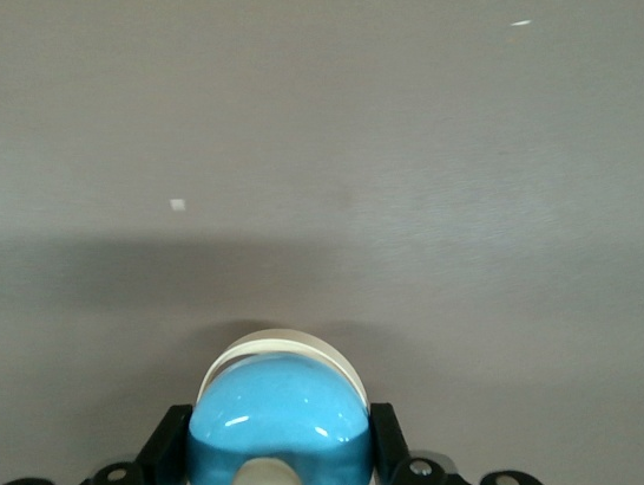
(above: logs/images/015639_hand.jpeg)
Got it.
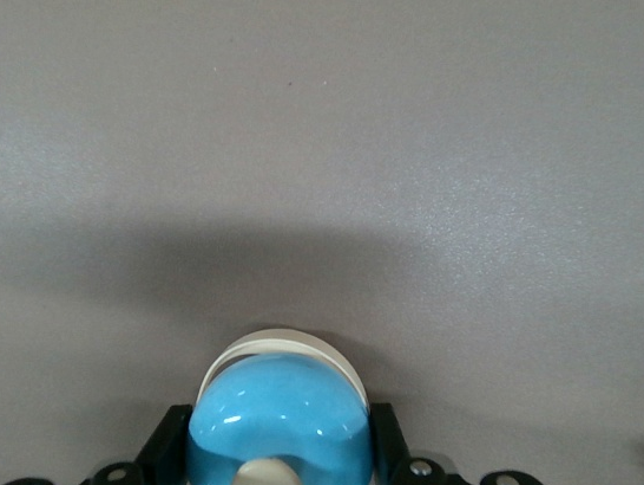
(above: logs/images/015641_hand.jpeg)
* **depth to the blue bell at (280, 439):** 0.117 m
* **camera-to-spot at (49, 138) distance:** 0.176 m
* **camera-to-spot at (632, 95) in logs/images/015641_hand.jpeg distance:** 0.161 m
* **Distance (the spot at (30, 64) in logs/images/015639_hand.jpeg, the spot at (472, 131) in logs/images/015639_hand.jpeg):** 0.191 m
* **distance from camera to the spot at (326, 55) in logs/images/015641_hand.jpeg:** 0.168 m
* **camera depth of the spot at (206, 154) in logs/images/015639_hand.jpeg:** 0.194 m
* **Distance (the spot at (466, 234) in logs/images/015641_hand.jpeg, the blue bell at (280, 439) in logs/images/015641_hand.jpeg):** 0.095 m
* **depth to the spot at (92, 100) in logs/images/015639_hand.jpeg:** 0.192 m
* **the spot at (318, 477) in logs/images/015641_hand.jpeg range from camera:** 0.118 m
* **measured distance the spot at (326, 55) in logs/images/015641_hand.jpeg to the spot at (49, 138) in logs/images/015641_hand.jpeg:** 0.112 m
